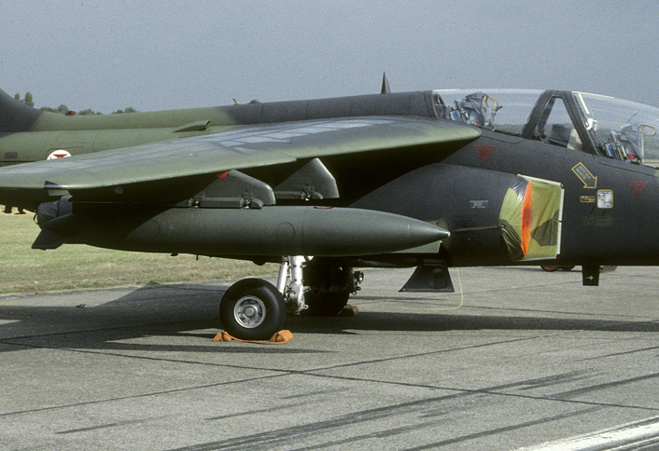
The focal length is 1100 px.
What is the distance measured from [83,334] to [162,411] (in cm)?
491

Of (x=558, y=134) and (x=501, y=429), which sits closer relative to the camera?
(x=501, y=429)

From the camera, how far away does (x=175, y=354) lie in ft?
36.7

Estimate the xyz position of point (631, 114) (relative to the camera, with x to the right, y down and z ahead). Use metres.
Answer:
(3.41, -1.26, 12.24)

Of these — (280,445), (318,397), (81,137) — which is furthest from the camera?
(81,137)

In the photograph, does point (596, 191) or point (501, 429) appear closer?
point (501, 429)

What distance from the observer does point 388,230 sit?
11.0 metres

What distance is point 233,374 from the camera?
9896 mm

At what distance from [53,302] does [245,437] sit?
9.90 meters

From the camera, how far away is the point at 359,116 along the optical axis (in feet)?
44.7

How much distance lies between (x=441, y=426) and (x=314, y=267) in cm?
706

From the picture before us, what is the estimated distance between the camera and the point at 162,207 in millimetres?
11740

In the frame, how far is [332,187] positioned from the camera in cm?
1206

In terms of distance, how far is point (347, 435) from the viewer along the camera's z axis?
726cm

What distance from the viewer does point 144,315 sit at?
48.9 feet

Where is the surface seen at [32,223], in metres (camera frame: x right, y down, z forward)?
(-10.74, -0.09, 40.21)

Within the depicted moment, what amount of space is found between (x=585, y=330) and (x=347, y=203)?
313cm

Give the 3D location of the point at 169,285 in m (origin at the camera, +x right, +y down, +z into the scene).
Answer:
(-2.76, 1.04, 19.13)

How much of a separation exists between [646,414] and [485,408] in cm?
115

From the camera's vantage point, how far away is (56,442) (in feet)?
23.8

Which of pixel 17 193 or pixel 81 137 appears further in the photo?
pixel 81 137

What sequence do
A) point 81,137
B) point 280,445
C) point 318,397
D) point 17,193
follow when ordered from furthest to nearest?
point 81,137, point 17,193, point 318,397, point 280,445

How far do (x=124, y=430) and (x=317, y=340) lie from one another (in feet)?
15.8
